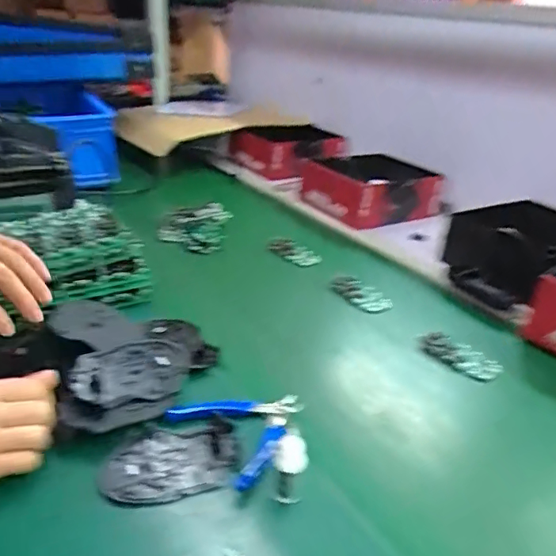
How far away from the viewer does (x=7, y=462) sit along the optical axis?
1.314 feet

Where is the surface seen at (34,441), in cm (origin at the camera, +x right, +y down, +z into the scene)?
(-20.2, 13.5, 41.5)

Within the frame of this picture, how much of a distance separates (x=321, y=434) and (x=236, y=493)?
0.102 metres

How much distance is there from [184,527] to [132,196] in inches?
30.09

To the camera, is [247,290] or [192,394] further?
[247,290]

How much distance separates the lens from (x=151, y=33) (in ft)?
3.763

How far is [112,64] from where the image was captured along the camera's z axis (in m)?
1.143

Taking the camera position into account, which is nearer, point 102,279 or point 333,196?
point 102,279

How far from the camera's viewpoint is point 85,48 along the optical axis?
1.127 m

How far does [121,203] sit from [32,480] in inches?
26.94

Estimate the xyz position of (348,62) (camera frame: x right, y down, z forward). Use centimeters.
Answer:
(19.3, -58.5, 136.4)

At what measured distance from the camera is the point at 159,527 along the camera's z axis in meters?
0.389

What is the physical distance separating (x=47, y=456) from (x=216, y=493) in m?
0.150

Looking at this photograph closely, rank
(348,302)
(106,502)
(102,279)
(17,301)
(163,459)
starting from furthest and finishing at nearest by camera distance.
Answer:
1. (348,302)
2. (102,279)
3. (17,301)
4. (163,459)
5. (106,502)

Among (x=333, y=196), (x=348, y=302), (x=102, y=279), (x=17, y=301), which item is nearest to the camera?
(x=17, y=301)

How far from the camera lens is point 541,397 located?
0.571m

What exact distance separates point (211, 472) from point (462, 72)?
1230mm

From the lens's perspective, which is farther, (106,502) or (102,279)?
(102,279)

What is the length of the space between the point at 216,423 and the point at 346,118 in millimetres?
1218

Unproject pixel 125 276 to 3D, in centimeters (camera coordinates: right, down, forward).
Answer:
(-20.1, -0.3, 66.1)

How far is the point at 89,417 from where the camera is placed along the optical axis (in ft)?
1.485

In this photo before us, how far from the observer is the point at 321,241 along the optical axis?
0.865 m

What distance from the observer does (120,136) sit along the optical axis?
3.579 ft
